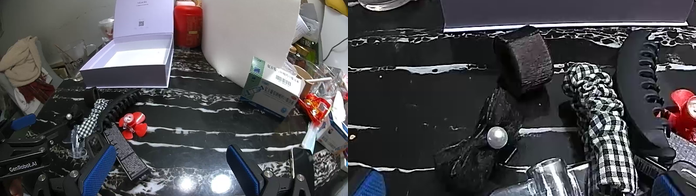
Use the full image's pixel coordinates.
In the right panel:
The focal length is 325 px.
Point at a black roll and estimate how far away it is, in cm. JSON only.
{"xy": [524, 60], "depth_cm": 20.3}
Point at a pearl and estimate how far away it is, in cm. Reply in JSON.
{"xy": [497, 138], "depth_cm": 16.7}
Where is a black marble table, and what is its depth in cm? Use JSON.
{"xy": [390, 99], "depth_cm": 22.9}
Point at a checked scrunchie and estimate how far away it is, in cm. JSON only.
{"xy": [602, 126], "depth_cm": 17.2}
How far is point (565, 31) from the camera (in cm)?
27.2
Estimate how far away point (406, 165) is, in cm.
19.5
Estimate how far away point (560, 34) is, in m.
0.270
